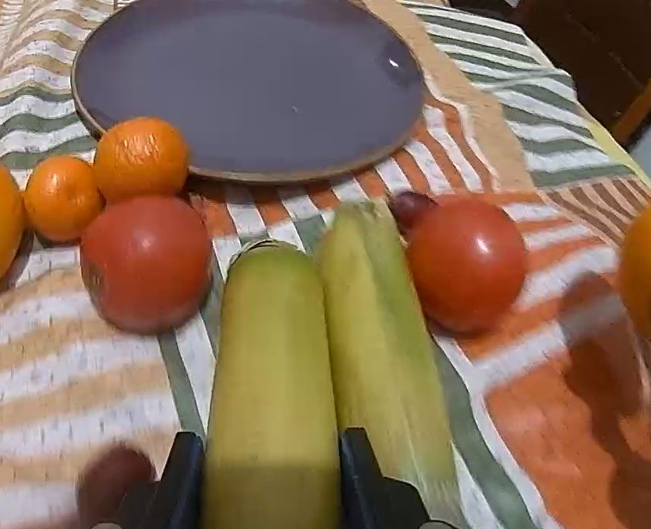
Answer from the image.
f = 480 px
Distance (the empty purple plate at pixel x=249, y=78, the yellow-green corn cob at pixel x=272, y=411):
20 cm
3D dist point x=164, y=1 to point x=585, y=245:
29 cm
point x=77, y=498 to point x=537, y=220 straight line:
24 cm
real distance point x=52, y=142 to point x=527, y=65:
37 cm
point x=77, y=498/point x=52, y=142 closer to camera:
point x=77, y=498
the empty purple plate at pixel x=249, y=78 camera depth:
25 cm
